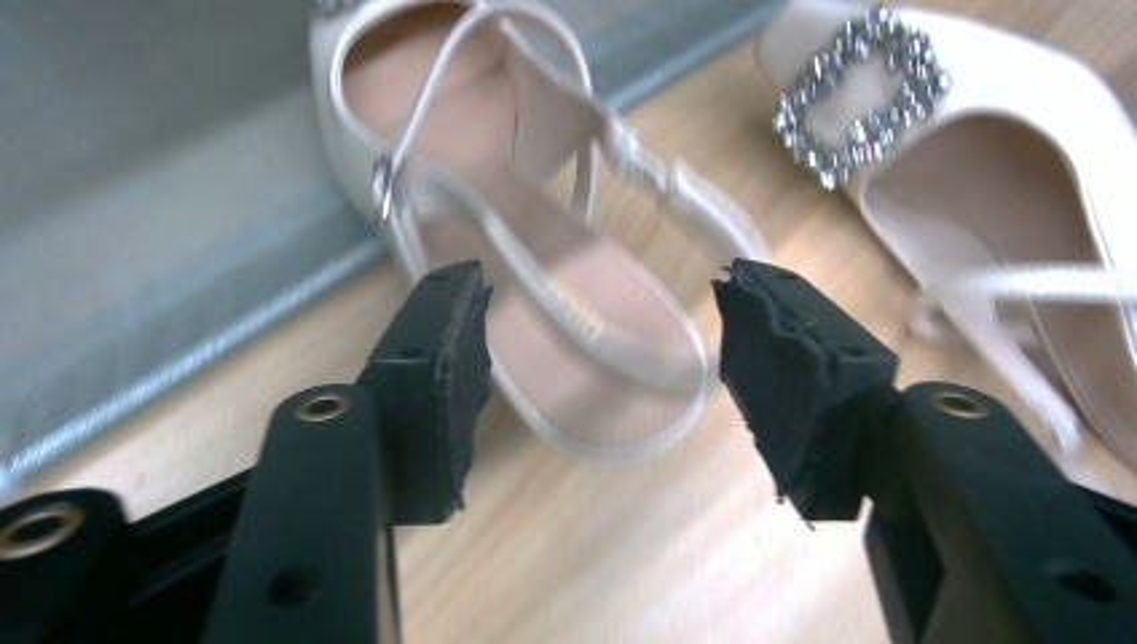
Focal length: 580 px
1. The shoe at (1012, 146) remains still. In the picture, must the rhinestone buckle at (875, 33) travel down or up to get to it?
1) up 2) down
2
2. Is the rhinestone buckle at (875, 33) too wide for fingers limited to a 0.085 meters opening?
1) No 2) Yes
1
